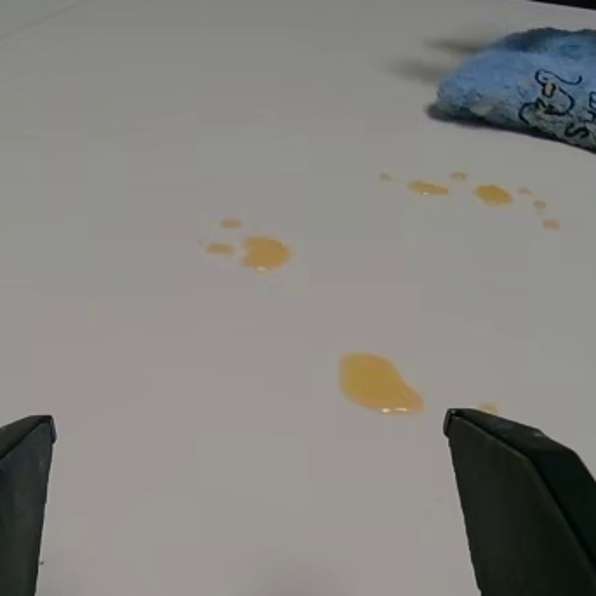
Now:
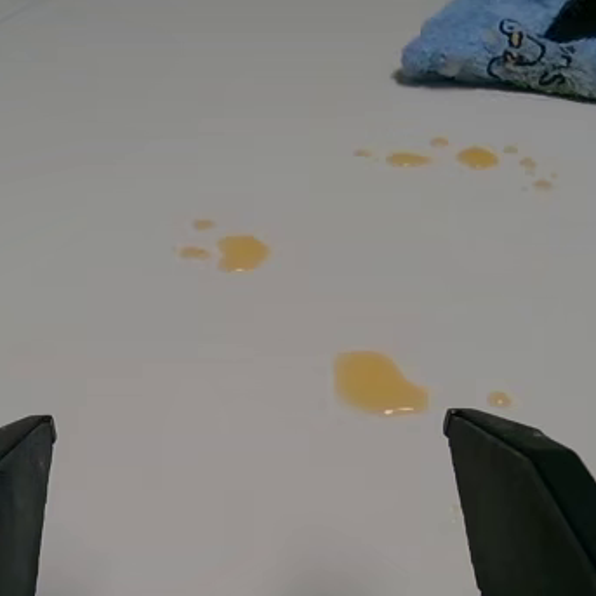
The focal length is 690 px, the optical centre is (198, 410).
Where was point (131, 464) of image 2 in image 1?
[141, 433]
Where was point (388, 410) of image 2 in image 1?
[386, 409]
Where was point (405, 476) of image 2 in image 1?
[396, 475]
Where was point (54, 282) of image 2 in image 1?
[84, 259]
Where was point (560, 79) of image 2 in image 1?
[584, 131]
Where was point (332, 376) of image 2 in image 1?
[338, 376]
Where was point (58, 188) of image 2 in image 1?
[95, 173]
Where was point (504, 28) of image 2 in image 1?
[539, 78]
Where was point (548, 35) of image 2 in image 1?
[579, 90]
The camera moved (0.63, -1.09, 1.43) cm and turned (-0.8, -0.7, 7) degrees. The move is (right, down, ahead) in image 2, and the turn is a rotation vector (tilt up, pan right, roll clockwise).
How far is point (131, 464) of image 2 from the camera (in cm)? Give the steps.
In image 1: (141, 433)
Lens distortion: small
With the camera's turn undone = (141, 433) rotated by (0.8, 0.7, -7) degrees = (152, 430)
Shift in y = 430 − 464 = -34 px
Pixels from centre = 430 − 410 = 20 px
Depth = (focal length × move down − pixels from centre × move ahead) / shift = (690 × (-1.09) − 20 × 1.43) / (-34) = (-752.1 − 28.6) / (-34) = -780.7 / (-34) = 23.0 cm
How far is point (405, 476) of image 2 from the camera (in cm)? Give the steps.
In image 1: (396, 475)
Lens distortion: small
With the camera's turn undone = (396, 475) rotated by (0.8, 0.7, -7) degrees = (411, 440)
Shift in y = 440 − 476 = -36 px
Pixels from centre = 440 − 410 = 30 px
Depth = (focal length × move down − pixels from centre × move ahead) / shift = (690 × (-1.09) − 30 × 1.43) / (-36) = (-752.1 − 42.9) / (-36) = -795 / (-36) = 22.1 cm
